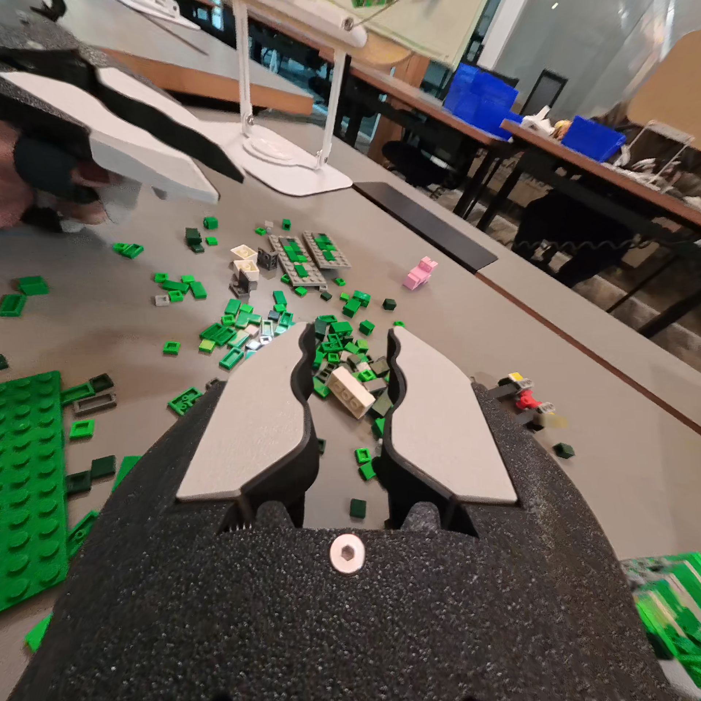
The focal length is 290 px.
How far are pixel (435, 100) and pixel (380, 663) from each other? In millimeters, please. -> Looks like 2400 millimeters.
How far are pixel (464, 437) and pixel (136, 379) from each other? In millimeters, please. -> Looks like 174 millimeters.
How far are pixel (43, 298) and pixel (373, 212) from each other? In millimeters, please. -> Looks like 379 millimeters.
What's the camera's distance to pixel (435, 100)? In millimeters, please. -> Around 1787 millimeters.
Which sits closer to the camera, pixel (43, 298) or pixel (45, 184), in this frame? -> Pretty sure it's pixel (45, 184).
the depth at pixel (373, 212)? In millimeters, please. -> 435 millimeters or so.
Depth to pixel (380, 663), please. In millimeters, please. -> It's 39 millimeters away.
Estimate the camera's range to pixel (136, 379). In millimeters, please. -> Somewhere near 164 millimeters.
